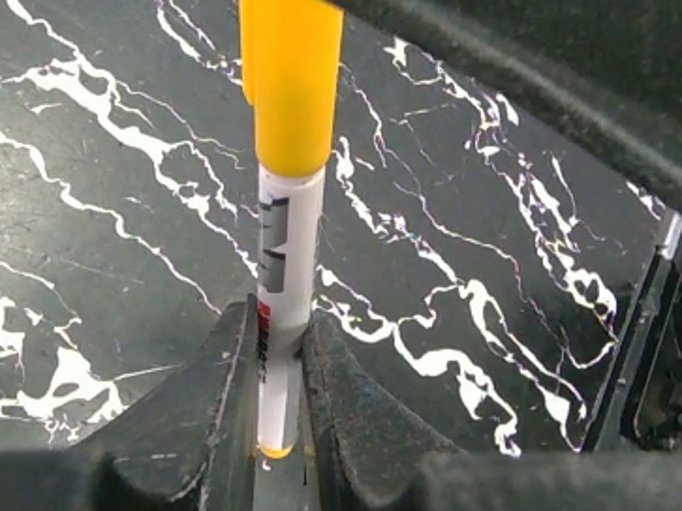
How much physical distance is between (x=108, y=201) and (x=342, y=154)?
0.12 m

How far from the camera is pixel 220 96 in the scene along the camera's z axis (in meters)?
0.33

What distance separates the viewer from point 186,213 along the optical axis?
305 mm

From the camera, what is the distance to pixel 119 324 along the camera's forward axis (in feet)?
0.92

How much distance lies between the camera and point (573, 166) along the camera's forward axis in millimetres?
456

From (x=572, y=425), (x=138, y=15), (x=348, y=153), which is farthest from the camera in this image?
(x=572, y=425)

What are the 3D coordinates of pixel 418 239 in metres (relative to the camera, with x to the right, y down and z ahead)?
(0.038, -0.008, 0.373)

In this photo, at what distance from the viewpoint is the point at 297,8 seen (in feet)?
0.27

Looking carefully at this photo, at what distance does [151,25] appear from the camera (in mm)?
313

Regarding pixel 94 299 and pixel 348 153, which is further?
pixel 348 153

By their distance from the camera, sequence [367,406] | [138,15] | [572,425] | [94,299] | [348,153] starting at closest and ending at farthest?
[367,406]
[94,299]
[138,15]
[348,153]
[572,425]

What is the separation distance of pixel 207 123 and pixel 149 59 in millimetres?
37

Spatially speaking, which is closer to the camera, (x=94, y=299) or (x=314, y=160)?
(x=314, y=160)

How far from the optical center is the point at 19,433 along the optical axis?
25.1 centimetres

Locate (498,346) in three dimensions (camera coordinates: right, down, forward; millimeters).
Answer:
(81, 47, 389)

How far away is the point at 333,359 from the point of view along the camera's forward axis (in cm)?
11.7

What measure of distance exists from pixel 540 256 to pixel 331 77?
0.34 metres

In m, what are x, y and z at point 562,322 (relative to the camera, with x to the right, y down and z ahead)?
(0.123, 0.037, 0.420)

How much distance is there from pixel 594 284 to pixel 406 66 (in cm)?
17.0

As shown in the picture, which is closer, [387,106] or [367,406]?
[367,406]

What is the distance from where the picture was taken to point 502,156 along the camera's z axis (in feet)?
1.38

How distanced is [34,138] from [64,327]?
0.243 feet
